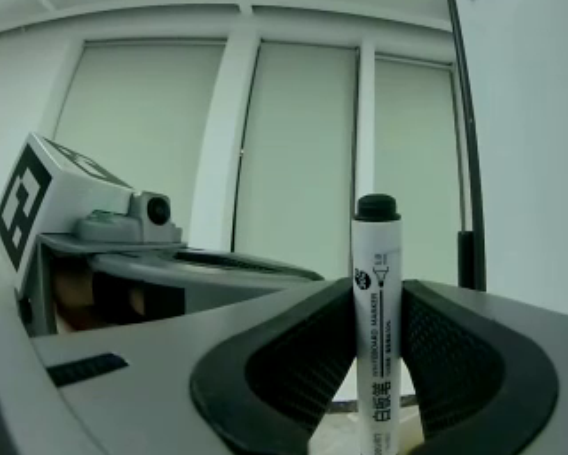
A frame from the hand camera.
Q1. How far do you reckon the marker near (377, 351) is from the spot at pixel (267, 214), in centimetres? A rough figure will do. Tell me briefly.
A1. The distance separating the marker near (377, 351) and the spot at pixel (267, 214) is roughly 171 cm.

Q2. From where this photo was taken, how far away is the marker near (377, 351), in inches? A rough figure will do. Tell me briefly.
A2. Along the camera's viewing axis, the marker near (377, 351) is 4 in out.

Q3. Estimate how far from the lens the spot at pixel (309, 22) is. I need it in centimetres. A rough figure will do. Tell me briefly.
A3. In camera coordinates, the spot at pixel (309, 22) has a depth of 151 cm.

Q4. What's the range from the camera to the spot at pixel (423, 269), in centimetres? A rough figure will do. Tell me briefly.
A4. Measured from the camera, the spot at pixel (423, 269) is 168 cm away.

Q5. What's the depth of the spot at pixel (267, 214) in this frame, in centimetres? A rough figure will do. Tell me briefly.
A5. The distance from the camera to the spot at pixel (267, 214) is 180 cm.

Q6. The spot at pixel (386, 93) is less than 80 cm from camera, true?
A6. no

